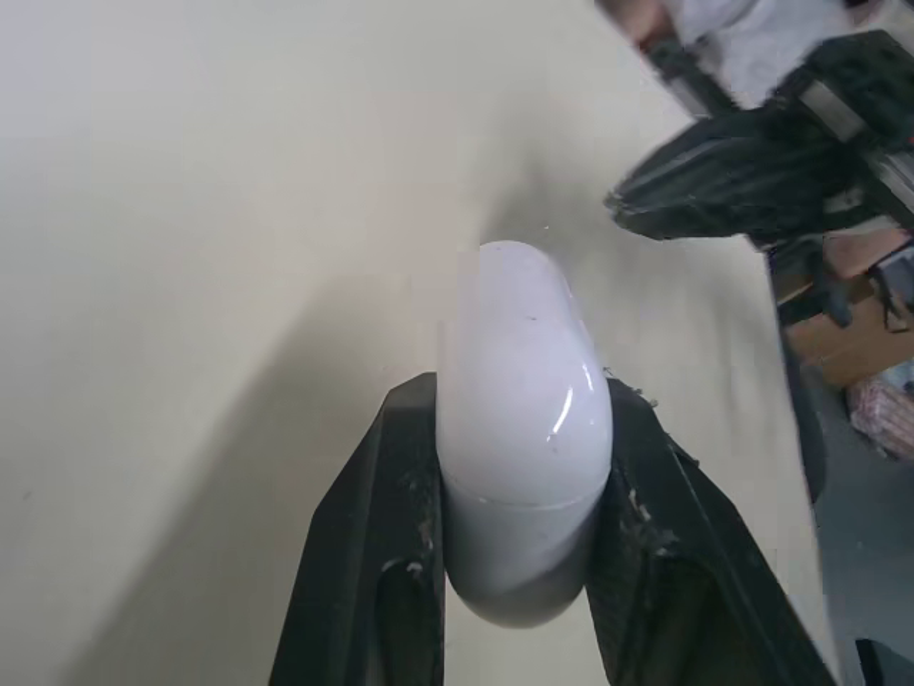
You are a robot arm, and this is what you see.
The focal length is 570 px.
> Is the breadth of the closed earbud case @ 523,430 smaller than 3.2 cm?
Yep
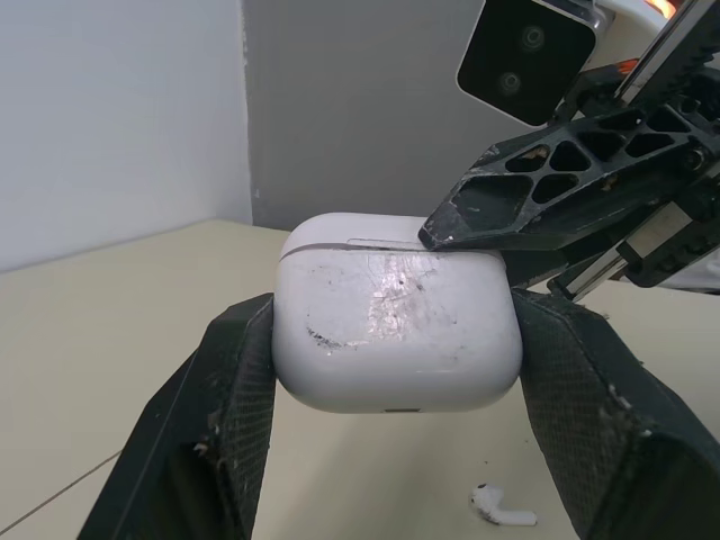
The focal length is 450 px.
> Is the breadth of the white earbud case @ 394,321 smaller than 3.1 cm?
Nope
